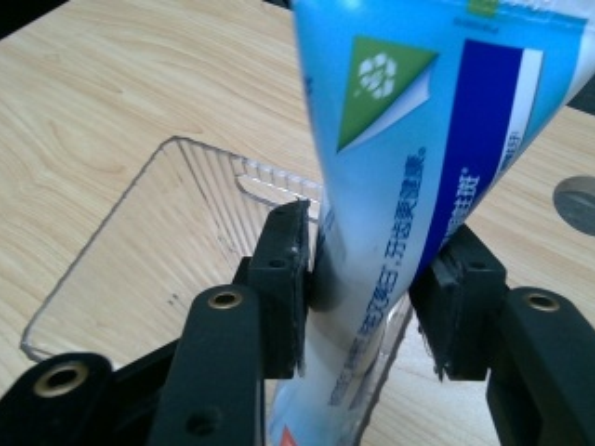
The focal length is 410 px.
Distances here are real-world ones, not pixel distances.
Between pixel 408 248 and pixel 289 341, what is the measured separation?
2.9 cm

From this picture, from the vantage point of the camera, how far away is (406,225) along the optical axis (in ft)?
0.227

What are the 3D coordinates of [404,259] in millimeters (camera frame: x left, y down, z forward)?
(-20, 7, 73)

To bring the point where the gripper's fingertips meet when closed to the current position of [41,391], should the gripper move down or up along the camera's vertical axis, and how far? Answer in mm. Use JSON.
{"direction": "down", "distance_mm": 16}

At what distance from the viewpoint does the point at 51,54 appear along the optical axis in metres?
0.409

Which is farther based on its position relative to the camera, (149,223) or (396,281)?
(149,223)

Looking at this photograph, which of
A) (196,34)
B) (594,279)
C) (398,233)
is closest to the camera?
(398,233)

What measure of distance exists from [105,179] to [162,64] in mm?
137

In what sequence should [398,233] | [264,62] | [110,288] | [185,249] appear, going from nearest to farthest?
[398,233] < [110,288] < [185,249] < [264,62]

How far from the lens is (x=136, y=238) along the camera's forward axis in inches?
6.41

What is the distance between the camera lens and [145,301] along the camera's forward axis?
0.586 ft

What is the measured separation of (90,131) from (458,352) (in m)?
0.349

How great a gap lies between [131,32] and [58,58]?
0.072 m

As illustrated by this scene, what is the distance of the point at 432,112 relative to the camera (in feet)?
0.191

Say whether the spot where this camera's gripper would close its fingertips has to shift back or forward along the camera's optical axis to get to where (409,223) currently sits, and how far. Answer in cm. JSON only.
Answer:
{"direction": "back", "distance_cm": 4.3}

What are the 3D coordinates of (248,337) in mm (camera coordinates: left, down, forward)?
(7, 18, 63)

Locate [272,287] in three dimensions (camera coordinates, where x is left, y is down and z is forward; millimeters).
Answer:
(4, 12, 76)

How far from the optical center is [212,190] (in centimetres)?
17.4

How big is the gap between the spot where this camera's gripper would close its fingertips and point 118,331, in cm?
11.1

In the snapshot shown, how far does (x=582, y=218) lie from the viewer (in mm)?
259

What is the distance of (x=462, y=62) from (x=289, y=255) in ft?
0.149

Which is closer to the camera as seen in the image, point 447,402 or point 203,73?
point 447,402

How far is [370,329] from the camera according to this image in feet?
0.266

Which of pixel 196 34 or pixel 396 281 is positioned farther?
pixel 196 34

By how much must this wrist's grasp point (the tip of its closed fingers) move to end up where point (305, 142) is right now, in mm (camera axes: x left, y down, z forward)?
(10, -68, 199)

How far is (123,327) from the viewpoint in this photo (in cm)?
17.0

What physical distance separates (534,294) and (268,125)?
0.278 meters
